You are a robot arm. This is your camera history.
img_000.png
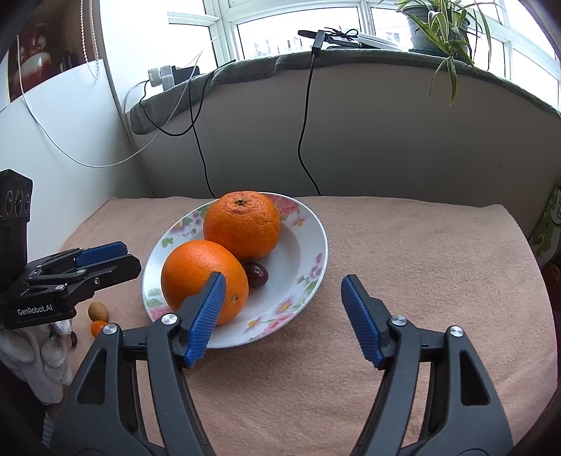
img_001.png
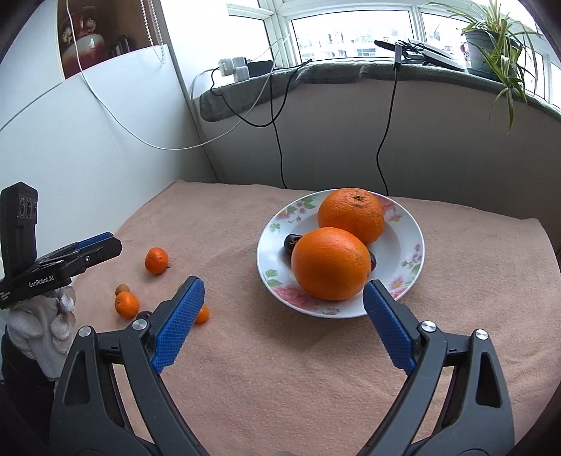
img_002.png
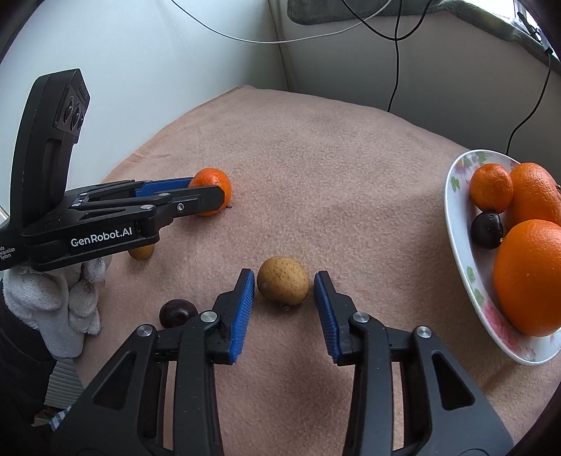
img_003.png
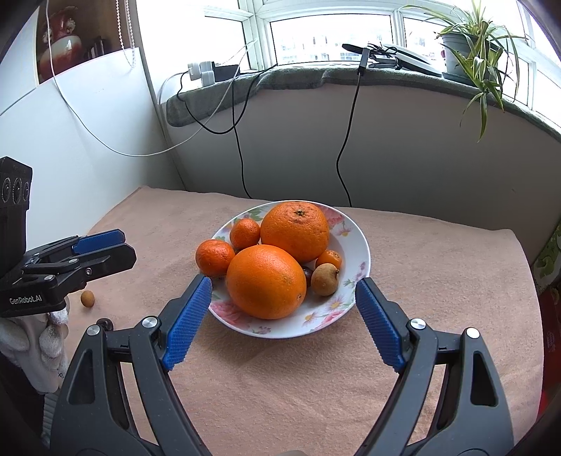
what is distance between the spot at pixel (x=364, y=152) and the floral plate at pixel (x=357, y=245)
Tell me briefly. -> Looks like 23.5 centimeters.
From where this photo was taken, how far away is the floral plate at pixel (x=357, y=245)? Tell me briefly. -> Close to 21.8 centimeters.
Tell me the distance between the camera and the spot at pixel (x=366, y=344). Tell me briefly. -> 16.1 centimeters, roughly.
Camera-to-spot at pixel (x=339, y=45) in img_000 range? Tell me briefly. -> Looks like 30.7 centimeters.
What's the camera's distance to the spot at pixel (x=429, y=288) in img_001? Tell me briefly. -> Depth: 17.8 centimeters.
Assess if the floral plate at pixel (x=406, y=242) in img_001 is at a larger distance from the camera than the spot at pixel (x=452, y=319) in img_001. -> yes
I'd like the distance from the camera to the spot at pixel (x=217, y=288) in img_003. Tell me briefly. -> About 21.0 centimeters from the camera.
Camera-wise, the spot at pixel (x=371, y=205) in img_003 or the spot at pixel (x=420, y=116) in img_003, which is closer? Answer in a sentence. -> The nearer one is the spot at pixel (x=420, y=116) in img_003.
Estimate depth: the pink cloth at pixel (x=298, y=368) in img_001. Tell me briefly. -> 15.5 centimeters.
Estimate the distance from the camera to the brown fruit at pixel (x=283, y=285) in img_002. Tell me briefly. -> 10.9 centimeters or so.
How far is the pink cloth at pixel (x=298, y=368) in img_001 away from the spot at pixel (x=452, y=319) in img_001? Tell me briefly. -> About 15.5 centimeters apart.
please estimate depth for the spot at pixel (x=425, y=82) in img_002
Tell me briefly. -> Estimated at 24.1 centimeters.
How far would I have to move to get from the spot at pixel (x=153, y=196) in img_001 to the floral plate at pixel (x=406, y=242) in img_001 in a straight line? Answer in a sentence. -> It's about 55.5 centimeters.
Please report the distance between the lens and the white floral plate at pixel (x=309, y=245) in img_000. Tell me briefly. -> Maybe 18.8 centimeters.
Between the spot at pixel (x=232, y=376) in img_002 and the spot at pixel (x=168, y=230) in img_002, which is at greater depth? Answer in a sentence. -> The spot at pixel (x=168, y=230) in img_002 is further.
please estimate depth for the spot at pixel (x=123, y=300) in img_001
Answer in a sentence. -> That's 22.0 centimeters.
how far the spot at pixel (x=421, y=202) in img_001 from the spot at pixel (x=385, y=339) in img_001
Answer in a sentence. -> The distance is about 26.9 centimeters.
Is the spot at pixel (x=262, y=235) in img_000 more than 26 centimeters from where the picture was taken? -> no
